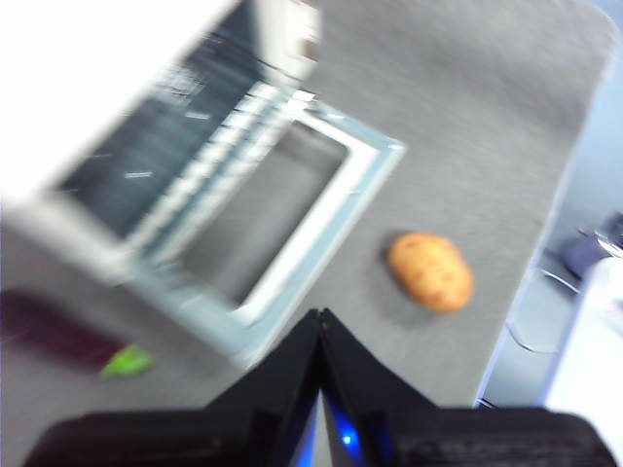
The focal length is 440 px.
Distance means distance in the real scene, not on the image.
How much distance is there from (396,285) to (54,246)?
377mm

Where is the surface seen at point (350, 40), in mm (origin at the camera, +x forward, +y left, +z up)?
(606, -44, 265)

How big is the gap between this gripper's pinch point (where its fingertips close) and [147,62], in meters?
0.286

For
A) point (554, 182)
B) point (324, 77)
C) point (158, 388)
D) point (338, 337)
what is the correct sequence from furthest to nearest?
point (324, 77) → point (554, 182) → point (158, 388) → point (338, 337)

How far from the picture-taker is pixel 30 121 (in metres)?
0.307

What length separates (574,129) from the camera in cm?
56.1

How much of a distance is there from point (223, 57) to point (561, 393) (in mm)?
533

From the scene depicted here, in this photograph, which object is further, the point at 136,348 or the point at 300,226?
the point at 300,226

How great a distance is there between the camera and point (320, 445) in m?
0.421

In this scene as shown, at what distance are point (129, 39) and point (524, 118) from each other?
0.467 metres

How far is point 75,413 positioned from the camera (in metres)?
0.429

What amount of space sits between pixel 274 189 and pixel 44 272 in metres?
0.264

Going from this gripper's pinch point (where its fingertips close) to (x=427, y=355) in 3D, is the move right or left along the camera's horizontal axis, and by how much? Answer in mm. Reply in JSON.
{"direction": "right", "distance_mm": 111}

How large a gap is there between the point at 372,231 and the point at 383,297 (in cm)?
7.8

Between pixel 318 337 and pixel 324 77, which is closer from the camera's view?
pixel 318 337

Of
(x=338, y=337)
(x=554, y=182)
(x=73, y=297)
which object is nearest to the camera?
(x=338, y=337)

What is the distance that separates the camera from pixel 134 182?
48.3 cm

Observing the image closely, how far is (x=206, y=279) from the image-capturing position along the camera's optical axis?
0.478m

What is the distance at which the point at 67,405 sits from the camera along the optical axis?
431mm

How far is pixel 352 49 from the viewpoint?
1.974 feet

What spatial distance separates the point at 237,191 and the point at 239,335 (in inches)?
7.13

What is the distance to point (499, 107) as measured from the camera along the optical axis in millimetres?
572

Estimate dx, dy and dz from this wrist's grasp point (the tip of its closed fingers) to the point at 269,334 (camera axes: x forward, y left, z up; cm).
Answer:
(28.9, 4.7, -6.4)

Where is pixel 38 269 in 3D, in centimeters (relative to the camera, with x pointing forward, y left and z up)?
(47.8, 30.1, -3.7)

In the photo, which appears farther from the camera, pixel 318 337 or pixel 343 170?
pixel 343 170

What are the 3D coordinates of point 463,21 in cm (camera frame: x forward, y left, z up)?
(62.3, -20.3, 29.8)

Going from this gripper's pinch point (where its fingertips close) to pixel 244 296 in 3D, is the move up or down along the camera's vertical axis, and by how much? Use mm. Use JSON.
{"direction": "down", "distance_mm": 37}
